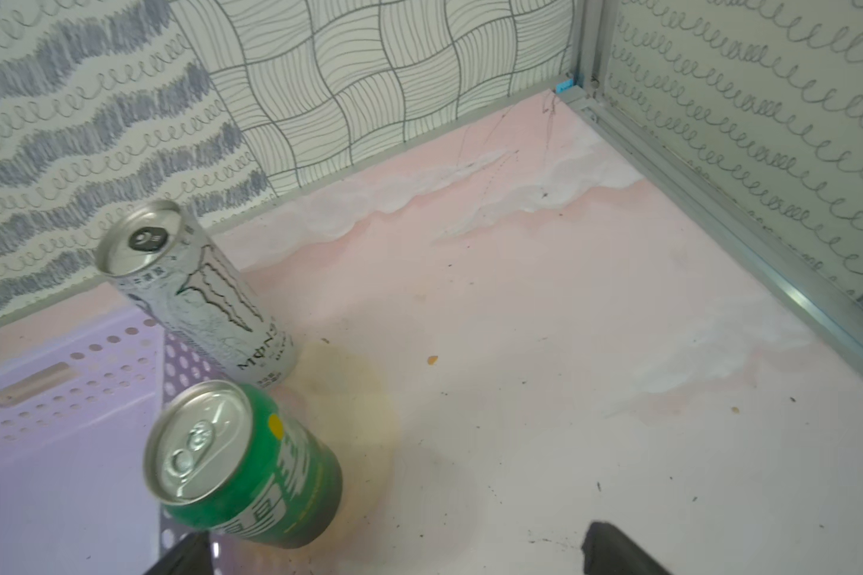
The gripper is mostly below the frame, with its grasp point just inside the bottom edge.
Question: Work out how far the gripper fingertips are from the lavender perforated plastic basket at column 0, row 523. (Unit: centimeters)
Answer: 40.1 centimeters.

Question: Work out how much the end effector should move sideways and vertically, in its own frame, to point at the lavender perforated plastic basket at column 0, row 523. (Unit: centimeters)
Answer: 31.9 centimeters to the left, 18.9 centimeters down.

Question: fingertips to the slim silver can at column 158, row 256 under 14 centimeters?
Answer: No.

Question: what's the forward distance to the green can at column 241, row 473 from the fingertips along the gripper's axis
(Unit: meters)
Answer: 0.065 meters.

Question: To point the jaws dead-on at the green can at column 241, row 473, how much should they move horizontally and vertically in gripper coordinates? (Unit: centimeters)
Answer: 6.9 centimeters to the left, 4.5 centimeters down.

